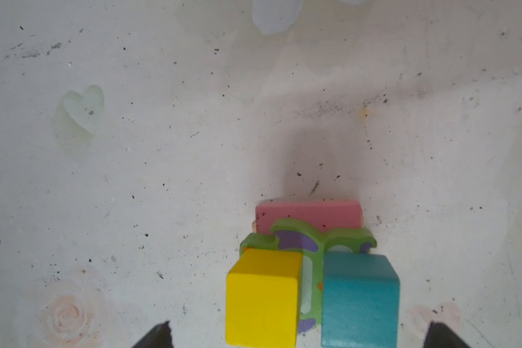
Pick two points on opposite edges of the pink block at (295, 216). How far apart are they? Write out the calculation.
Physical size ≈ 6.0 cm
Opposite edges: (255, 217), (362, 215)
Apparent size = √((362 - 255)² + (217 - 215)²) = 107 px
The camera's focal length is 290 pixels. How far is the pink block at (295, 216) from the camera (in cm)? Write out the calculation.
Depth = focal length · physical size / apparent size = 290 · 6.0 / 107 = 16.3 cm
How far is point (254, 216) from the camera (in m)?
0.21
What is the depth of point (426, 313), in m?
0.20
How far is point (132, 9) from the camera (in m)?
0.21
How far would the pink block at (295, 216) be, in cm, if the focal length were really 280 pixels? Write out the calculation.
Depth = focal length · physical size / apparent size = 280 · 6.0 / 107 = 15.7 cm
